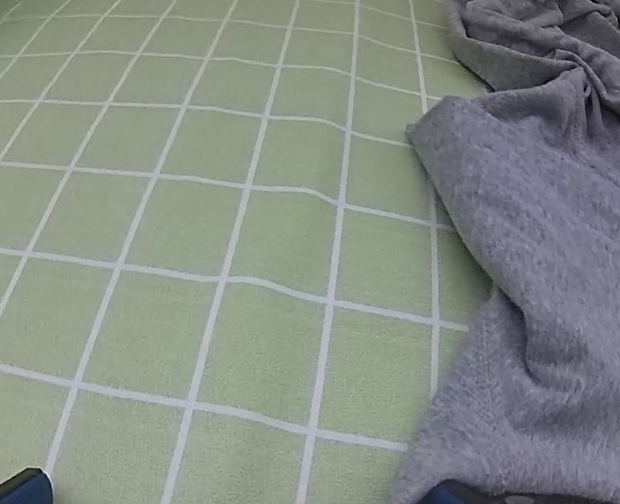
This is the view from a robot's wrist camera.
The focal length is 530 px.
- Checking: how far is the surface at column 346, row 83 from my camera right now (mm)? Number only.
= 261
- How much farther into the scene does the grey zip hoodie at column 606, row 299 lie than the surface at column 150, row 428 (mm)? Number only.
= 42
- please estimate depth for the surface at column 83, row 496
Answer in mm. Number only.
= 127
